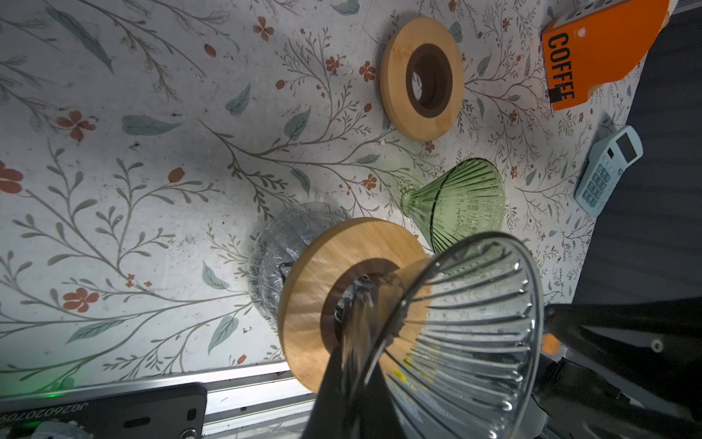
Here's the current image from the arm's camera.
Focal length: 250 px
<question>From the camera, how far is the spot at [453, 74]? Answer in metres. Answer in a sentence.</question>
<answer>From the look of it, the spot at [453, 74] is 0.248 meters from the camera.</answer>
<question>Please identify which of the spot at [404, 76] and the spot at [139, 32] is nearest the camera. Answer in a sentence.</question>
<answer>Looking at the spot at [404, 76] and the spot at [139, 32], what sits nearer the lens is the spot at [139, 32].</answer>
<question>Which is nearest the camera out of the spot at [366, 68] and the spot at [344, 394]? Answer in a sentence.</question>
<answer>Between the spot at [366, 68] and the spot at [344, 394], the one closer to the camera is the spot at [344, 394].</answer>
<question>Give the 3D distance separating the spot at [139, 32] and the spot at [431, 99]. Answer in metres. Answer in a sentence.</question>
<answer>The direct distance between the spot at [139, 32] and the spot at [431, 99] works out to 0.238 meters.</answer>
